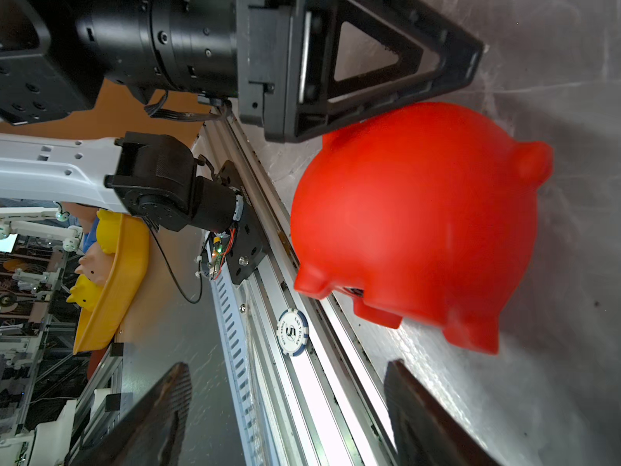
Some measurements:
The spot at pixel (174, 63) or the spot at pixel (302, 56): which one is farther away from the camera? the spot at pixel (174, 63)
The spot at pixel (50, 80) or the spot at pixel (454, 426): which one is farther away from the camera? the spot at pixel (50, 80)
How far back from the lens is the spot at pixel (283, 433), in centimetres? roughly 22.9cm
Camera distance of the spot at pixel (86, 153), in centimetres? roughly 23.8cm
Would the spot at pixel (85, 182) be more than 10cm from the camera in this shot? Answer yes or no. yes
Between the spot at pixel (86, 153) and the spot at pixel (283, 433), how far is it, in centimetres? roughly 30.9cm
